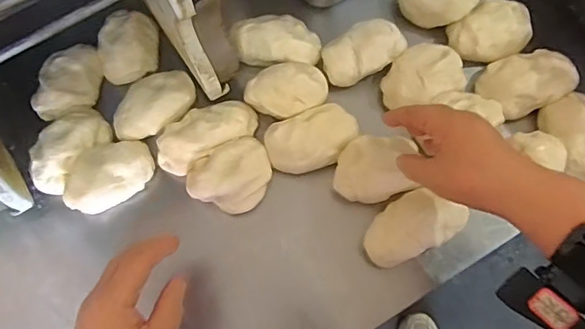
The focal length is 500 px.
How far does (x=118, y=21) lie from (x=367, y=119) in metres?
0.289

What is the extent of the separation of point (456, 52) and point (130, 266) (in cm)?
39.6

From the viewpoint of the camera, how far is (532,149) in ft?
1.601

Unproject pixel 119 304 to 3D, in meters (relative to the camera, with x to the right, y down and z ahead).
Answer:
(-0.120, 0.097, 0.350)

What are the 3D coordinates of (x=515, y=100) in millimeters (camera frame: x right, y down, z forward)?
(229, -66, 519)

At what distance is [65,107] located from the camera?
0.518m

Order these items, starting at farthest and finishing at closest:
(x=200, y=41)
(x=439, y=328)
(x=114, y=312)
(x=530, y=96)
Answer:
(x=439, y=328)
(x=530, y=96)
(x=200, y=41)
(x=114, y=312)

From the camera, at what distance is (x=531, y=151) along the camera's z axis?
1.598 feet

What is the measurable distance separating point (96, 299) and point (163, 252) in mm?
57

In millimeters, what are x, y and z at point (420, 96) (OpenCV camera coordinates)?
(129, -69, 510)

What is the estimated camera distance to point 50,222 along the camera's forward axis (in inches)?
20.26

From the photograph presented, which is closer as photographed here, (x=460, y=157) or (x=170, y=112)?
(x=460, y=157)

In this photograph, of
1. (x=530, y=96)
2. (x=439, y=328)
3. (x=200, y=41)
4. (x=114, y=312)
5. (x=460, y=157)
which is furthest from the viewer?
(x=439, y=328)

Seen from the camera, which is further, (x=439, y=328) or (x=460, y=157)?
(x=439, y=328)

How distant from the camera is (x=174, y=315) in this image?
37.1 cm

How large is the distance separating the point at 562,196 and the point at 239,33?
1.137 ft

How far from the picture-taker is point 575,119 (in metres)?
0.503

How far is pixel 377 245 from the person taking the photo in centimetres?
48.2

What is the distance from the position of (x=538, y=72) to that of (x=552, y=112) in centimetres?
4.4

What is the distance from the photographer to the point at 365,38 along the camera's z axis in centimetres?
52.1

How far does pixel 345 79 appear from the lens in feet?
1.743

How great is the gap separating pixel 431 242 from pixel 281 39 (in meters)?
0.252
